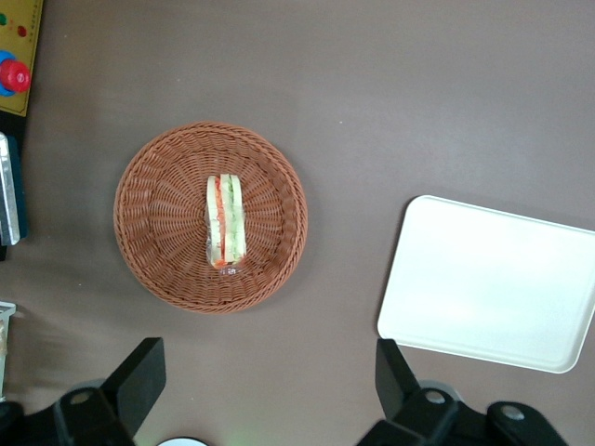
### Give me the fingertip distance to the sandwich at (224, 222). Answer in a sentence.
It's 366mm.

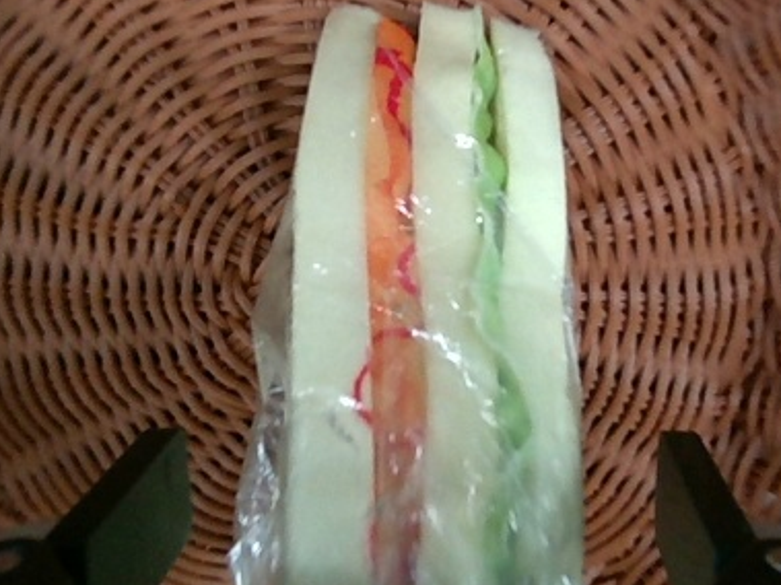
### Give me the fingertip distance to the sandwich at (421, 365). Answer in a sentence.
It's 43mm.

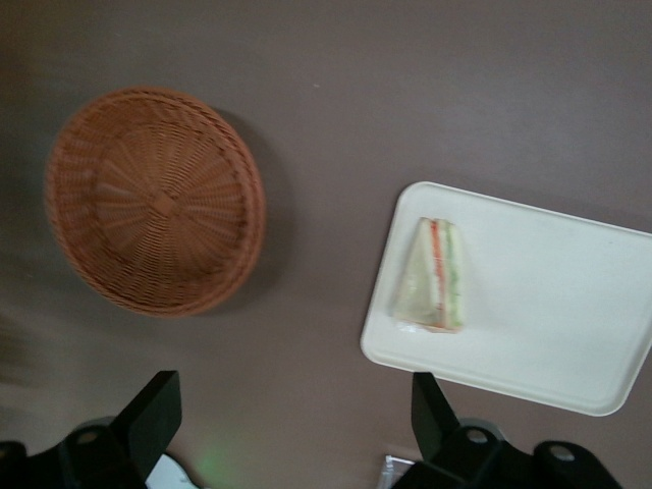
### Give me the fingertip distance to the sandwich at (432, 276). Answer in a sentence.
It's 400mm.

